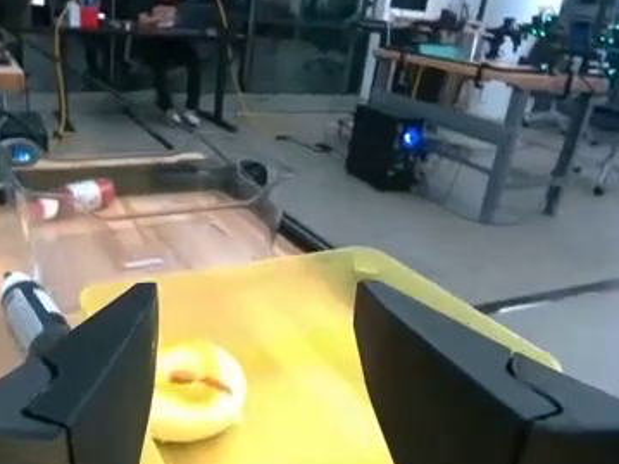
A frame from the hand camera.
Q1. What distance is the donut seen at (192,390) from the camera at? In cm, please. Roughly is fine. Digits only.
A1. 34

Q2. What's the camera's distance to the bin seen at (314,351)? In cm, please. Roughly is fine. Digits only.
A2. 45

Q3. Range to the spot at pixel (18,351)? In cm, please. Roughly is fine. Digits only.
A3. 38

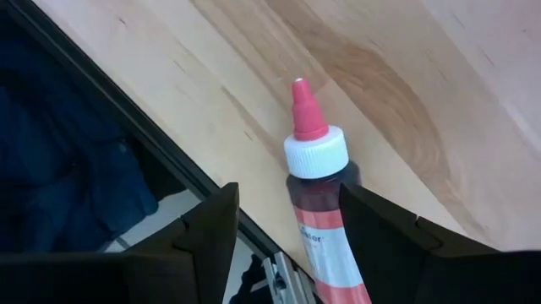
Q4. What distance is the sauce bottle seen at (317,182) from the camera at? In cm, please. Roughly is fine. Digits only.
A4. 12

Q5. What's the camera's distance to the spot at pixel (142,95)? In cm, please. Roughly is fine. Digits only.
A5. 16

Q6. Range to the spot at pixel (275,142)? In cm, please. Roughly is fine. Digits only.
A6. 15

